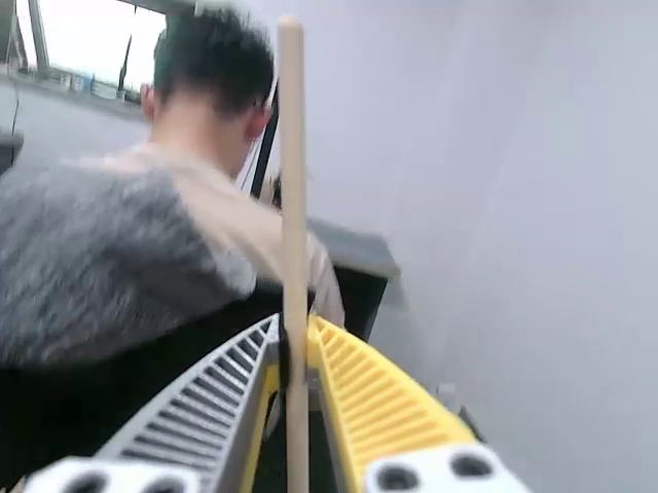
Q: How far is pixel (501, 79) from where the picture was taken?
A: The depth is 1.53 m.
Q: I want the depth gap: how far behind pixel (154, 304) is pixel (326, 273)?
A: Looks like 0.18 m.
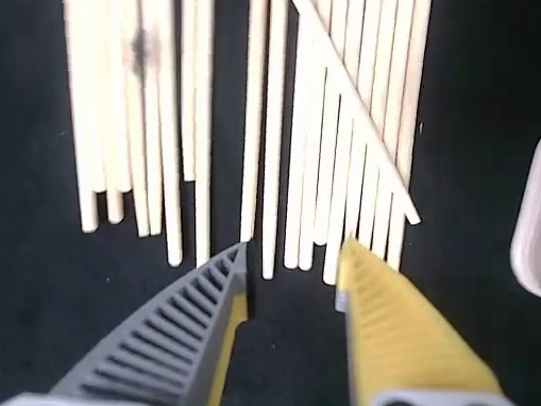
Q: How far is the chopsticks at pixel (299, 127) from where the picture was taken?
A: The depth is 0.18 m.
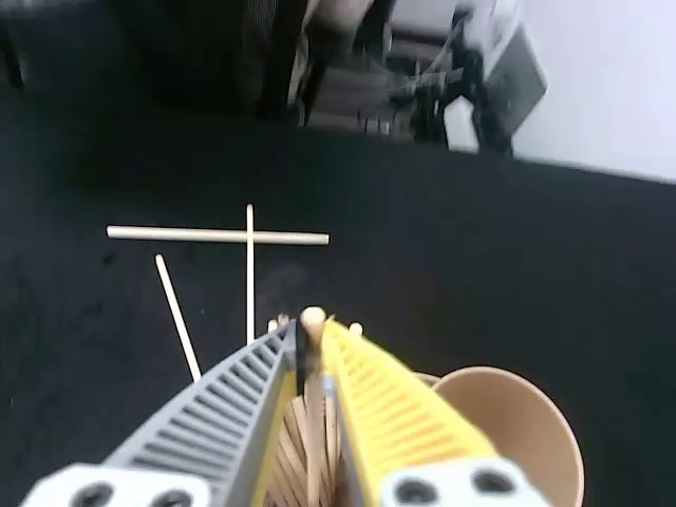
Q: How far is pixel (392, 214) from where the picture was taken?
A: The depth is 0.51 m.
